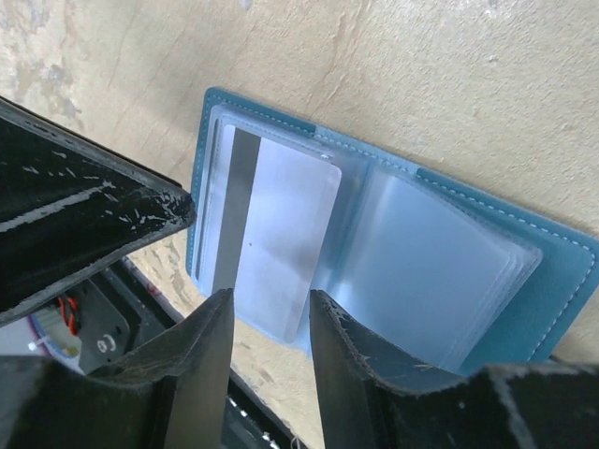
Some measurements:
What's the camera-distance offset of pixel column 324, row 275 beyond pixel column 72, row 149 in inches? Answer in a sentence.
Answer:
The range offset of pixel column 324, row 275 beyond pixel column 72, row 149 is 2 inches.
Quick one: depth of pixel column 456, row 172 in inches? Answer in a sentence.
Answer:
The distance between the camera and pixel column 456, row 172 comes out to 5 inches.
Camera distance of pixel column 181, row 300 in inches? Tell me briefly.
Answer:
Pixel column 181, row 300 is at a depth of 10 inches.
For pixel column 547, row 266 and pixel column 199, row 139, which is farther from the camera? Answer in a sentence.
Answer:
Between pixel column 547, row 266 and pixel column 199, row 139, the greater distance from the camera belongs to pixel column 199, row 139.
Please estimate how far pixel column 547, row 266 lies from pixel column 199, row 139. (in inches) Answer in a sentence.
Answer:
The direct distance between pixel column 547, row 266 and pixel column 199, row 139 works out to 6 inches.
